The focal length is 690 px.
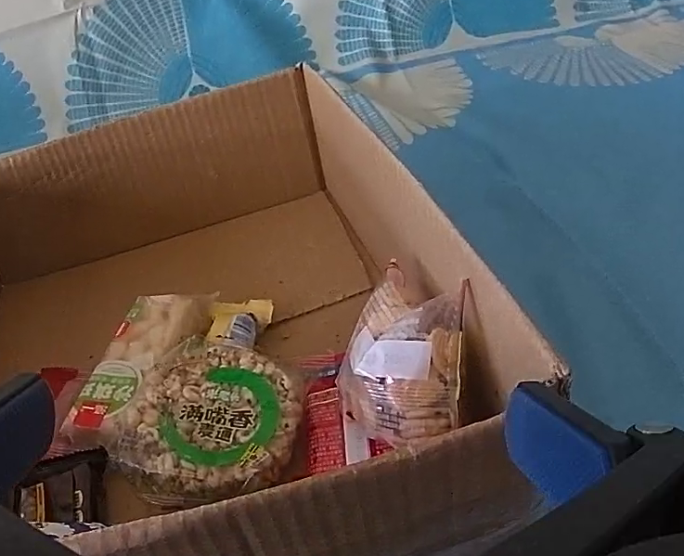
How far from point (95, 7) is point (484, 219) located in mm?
458

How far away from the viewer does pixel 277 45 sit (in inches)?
27.80

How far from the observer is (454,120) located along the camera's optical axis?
0.625 m

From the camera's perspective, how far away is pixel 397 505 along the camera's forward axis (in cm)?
20.5

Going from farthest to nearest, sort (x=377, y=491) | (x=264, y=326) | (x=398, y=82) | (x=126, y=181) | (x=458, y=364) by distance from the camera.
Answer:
(x=398, y=82)
(x=126, y=181)
(x=264, y=326)
(x=458, y=364)
(x=377, y=491)

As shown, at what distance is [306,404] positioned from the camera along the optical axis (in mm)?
319

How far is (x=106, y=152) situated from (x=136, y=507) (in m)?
0.259

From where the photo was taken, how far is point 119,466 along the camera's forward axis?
325 mm

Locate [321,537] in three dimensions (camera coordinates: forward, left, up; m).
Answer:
(0.204, 0.005, -0.080)

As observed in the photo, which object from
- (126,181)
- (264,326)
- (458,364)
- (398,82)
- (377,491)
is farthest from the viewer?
(398,82)

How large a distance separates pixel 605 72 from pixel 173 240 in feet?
1.506

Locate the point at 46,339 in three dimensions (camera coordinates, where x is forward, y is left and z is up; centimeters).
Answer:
(44.3, 20.0, -4.4)

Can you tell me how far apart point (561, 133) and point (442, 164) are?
0.114 m

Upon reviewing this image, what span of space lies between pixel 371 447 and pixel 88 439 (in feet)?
0.470

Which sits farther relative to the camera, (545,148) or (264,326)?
(545,148)

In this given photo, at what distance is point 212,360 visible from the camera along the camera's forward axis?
0.334 m

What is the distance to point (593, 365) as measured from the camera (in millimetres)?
371

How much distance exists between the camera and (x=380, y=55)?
725 mm

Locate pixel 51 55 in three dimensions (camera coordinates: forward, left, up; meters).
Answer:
(0.652, 0.302, 0.230)

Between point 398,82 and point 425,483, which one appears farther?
point 398,82

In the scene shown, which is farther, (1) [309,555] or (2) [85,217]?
(2) [85,217]

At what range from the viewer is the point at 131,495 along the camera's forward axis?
315 millimetres

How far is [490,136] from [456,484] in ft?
1.431
